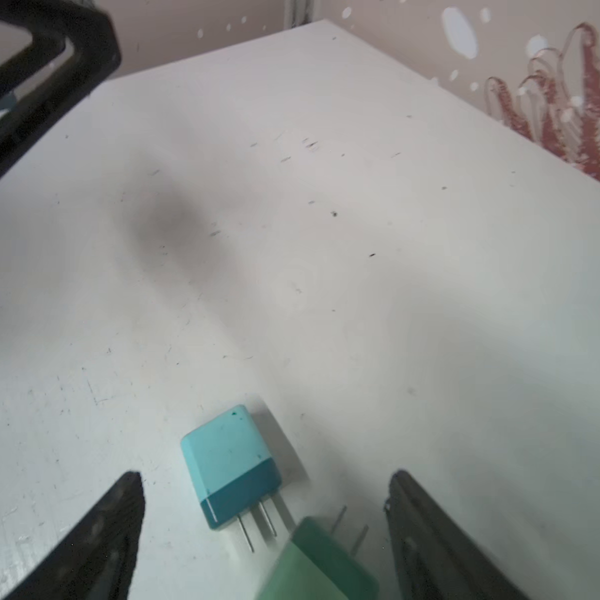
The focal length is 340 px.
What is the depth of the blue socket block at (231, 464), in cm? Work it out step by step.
Real size ≈ 4.1 cm
Opposite edges: (193, 485), (266, 446)
Size in pixels = sqrt((266 - 193)^2 + (485 - 446)^2) = 83 px
Distance from the camera = focal length * real size / size in pixels = 340 * 4.1 / 83 = 16.8 cm
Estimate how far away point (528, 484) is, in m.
0.196
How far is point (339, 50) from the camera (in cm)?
48.1
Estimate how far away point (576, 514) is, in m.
0.189
